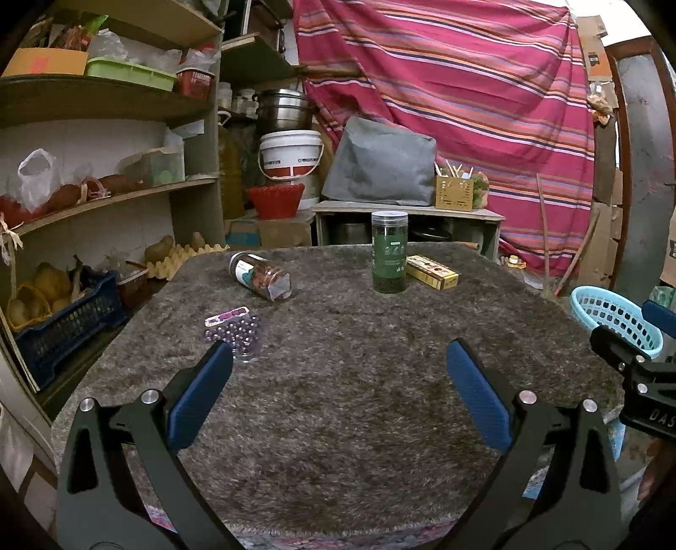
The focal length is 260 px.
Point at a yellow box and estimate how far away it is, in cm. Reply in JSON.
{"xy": [432, 271], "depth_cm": 44.5}
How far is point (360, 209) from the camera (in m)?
0.951
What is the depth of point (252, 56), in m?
0.803
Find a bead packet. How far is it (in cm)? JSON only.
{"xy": [234, 327], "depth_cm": 31.8}
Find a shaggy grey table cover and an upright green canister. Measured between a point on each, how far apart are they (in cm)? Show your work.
Shaggy grey table cover: at (338, 402), depth: about 21.7 cm
Upright green canister: at (389, 252), depth: about 40.1 cm
Difference across the image: about 16.7 cm
Depth difference = 40.1 - 21.7 = 18.4 cm
Distance = sqrt(difference across the image^2 + depth difference^2) = sqrt(16.7^2 + 18.4^2) = 24.8 cm
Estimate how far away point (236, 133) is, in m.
1.083
